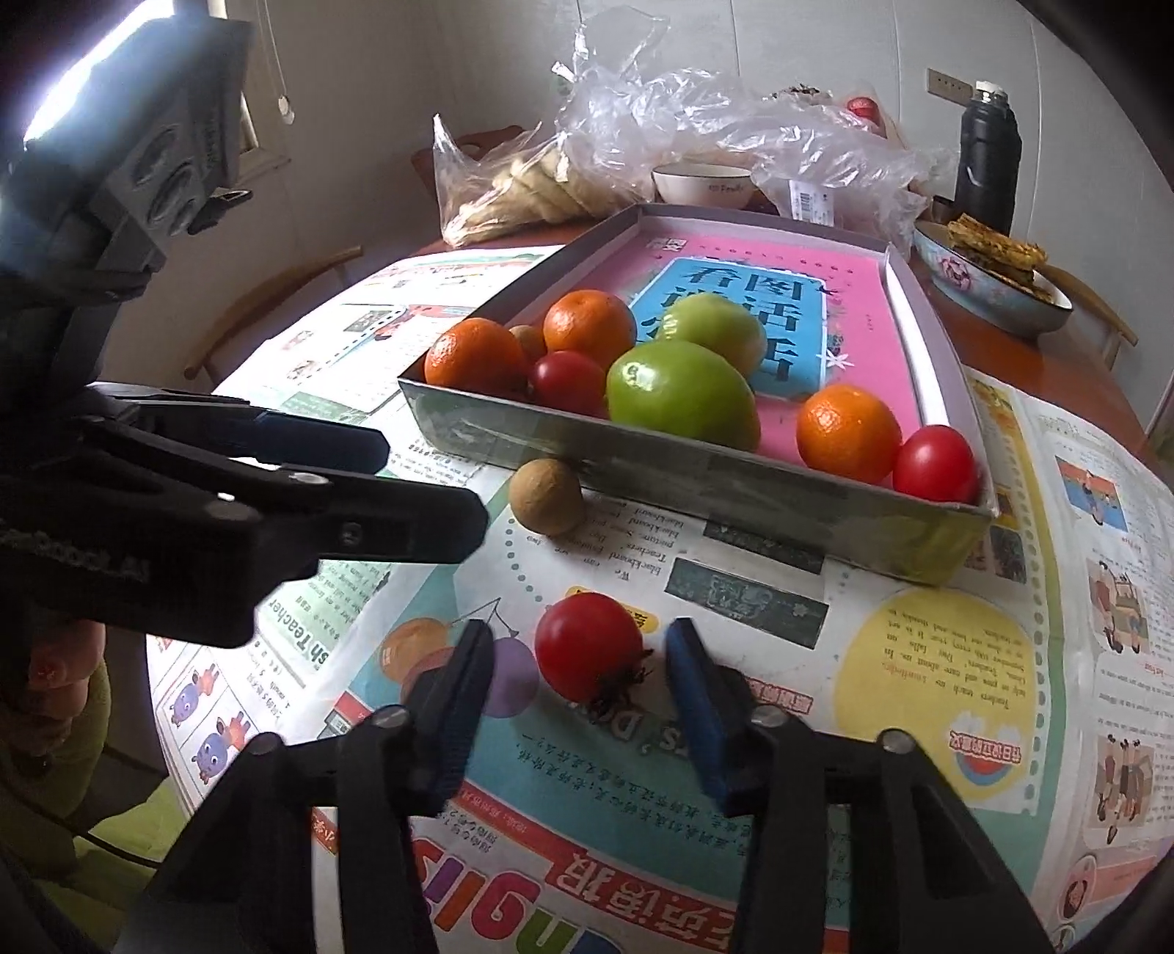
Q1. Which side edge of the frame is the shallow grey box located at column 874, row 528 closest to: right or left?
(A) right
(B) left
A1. A

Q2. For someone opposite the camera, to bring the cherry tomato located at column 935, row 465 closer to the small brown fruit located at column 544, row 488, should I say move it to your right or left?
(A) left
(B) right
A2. B

